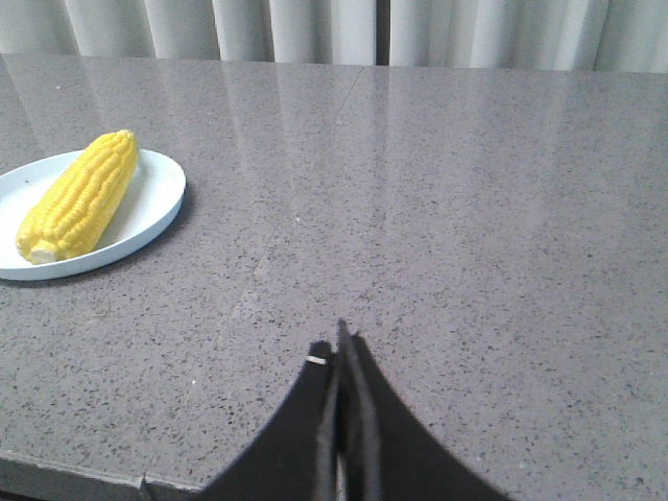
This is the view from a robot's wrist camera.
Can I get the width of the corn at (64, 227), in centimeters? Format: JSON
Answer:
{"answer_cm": 5.4}
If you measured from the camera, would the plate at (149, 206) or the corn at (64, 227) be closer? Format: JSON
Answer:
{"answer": "corn"}
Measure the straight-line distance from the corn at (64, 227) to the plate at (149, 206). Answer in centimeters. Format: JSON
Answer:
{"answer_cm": 9.1}
